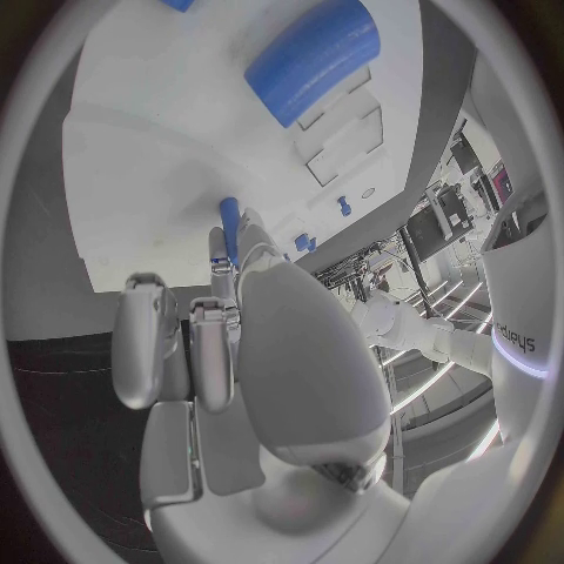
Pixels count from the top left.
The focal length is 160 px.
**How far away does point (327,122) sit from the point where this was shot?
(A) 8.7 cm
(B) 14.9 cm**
(A)

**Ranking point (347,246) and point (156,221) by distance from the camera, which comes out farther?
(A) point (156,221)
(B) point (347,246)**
(B)

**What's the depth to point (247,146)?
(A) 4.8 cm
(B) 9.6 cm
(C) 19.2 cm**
(B)

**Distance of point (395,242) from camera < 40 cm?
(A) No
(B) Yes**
(A)

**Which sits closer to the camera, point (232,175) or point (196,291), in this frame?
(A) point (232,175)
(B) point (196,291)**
(A)

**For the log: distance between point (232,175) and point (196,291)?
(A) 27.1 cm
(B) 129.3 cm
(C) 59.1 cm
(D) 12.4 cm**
(A)

